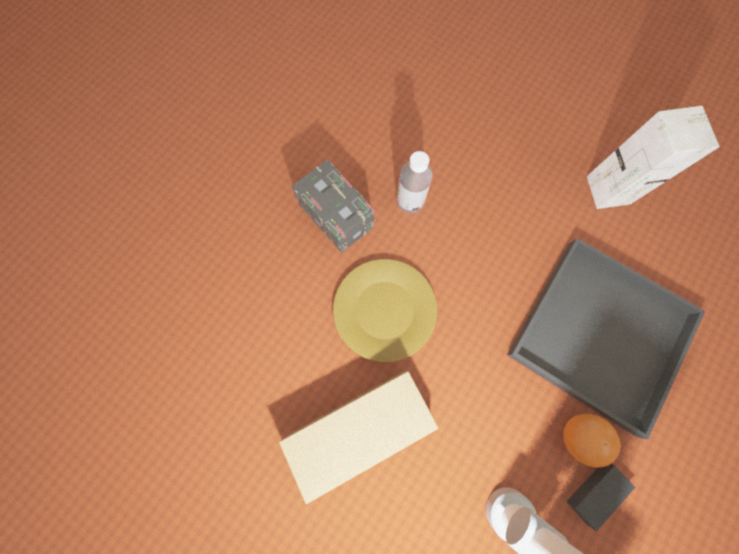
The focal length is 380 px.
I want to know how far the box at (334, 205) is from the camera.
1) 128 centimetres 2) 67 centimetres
2
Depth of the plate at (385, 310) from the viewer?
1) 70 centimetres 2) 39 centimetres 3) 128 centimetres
1
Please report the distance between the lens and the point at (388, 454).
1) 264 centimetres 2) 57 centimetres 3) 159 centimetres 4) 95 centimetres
2
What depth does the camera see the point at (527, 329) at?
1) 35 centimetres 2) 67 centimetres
2
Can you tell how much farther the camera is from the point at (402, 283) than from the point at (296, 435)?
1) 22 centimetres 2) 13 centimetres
2
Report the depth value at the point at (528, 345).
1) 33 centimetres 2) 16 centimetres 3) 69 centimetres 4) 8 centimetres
3
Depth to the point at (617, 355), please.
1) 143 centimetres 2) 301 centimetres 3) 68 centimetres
3
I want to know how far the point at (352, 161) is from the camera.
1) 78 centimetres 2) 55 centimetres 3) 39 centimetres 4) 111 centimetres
1
